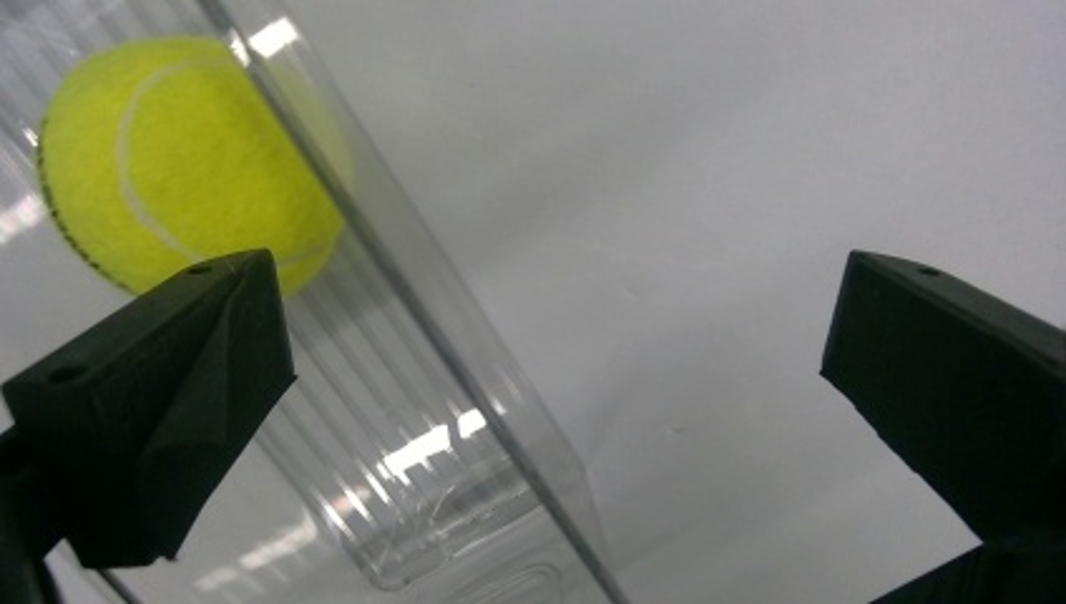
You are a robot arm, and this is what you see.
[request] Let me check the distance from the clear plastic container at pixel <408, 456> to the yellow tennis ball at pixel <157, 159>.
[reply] 12.5 cm
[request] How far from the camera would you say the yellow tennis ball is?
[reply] 11.4 cm
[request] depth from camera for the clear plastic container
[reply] 19.9 cm
